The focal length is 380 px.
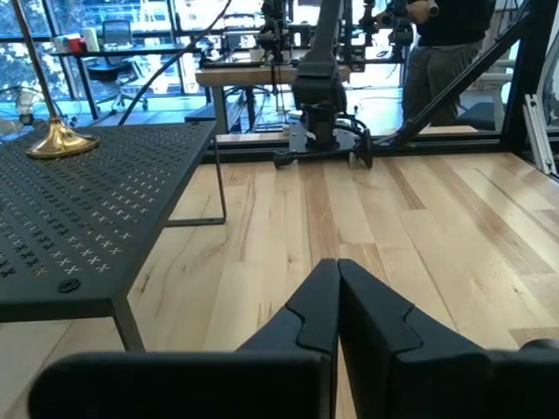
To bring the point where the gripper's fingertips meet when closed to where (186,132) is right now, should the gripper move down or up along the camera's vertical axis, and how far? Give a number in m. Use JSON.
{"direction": "up", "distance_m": 0.107}

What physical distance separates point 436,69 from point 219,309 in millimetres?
1988

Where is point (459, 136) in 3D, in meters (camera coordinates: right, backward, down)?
(0.359, -0.729, -0.145)

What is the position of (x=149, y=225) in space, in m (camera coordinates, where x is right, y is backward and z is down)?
(-0.081, -0.243, 0.010)

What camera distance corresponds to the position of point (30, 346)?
1.138ft

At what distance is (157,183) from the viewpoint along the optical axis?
0.30 metres

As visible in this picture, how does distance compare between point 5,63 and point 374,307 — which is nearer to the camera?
point 374,307

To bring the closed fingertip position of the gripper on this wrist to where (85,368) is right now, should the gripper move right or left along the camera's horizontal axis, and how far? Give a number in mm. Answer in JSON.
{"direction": "left", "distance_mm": 35}

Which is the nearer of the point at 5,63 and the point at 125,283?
the point at 125,283

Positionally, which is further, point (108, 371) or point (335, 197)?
point (335, 197)

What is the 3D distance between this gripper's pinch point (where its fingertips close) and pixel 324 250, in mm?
342

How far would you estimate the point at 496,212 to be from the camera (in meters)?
0.50

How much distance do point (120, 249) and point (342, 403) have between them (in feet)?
0.61

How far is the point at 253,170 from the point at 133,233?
465 millimetres

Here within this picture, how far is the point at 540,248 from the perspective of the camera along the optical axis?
1.365 feet

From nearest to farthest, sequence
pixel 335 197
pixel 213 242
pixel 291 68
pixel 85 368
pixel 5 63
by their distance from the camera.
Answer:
pixel 85 368, pixel 213 242, pixel 335 197, pixel 291 68, pixel 5 63

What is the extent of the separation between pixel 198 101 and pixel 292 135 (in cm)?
398.9

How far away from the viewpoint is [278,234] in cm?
48.8

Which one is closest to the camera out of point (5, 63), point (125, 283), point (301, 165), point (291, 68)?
point (125, 283)

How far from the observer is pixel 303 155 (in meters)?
0.70

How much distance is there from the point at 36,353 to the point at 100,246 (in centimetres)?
18.9

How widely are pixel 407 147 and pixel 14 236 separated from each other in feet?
2.08

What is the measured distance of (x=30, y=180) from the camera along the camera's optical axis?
0.33 m

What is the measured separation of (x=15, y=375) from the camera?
31.9 cm

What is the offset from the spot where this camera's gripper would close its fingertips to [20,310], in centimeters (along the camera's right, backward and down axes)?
(-13.9, -7.5, 2.7)

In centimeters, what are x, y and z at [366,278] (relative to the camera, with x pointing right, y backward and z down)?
(2.1, -8.9, 1.7)

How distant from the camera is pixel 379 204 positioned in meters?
0.54
